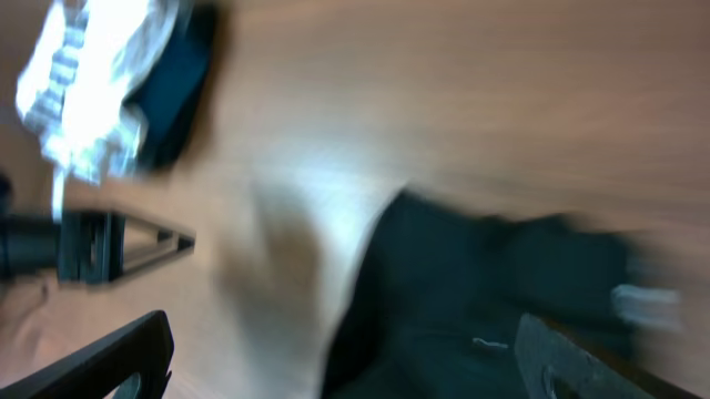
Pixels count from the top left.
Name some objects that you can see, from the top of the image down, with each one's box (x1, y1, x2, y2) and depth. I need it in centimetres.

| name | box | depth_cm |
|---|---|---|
| black cloth | [125, 4, 217, 171] | 49.9 |
| black cloth | [322, 193, 632, 399] | 30.1 |

